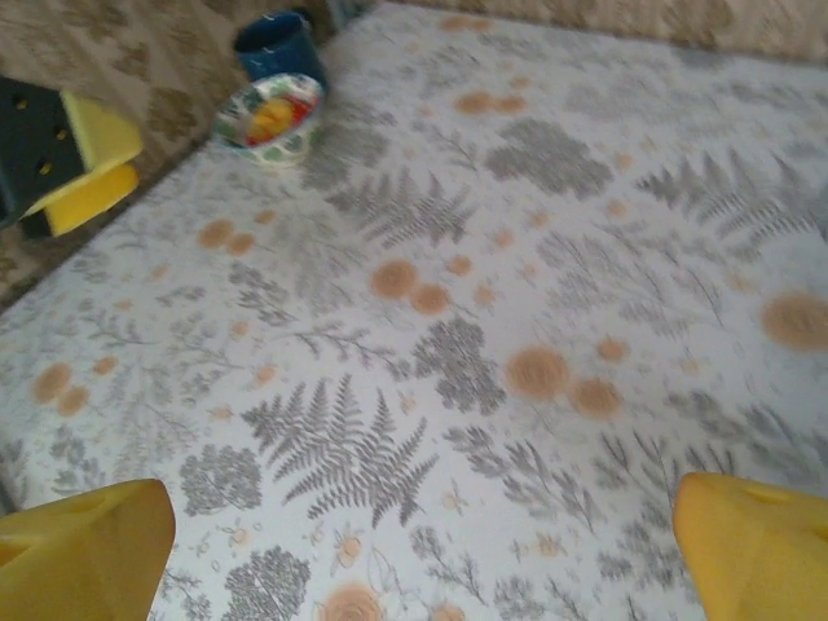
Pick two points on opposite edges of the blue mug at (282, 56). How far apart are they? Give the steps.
True size ≈ 8.0 cm
Endpoints: (245, 68), (313, 47)
Size in the image = sqrt((313 - 245)^2 + (68 - 47)^2) = 71 px
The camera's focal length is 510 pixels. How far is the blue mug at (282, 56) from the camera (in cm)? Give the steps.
Distance = focal length * true size / size in the image = 510 * 8.0 / 71 = 57.5 cm
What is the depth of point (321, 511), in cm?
33.3
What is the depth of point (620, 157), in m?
0.447
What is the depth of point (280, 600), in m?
0.308
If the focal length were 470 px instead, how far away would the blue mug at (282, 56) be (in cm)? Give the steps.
Distance = focal length * true size / size in the image = 470 * 8.0 / 71 = 53.0 cm
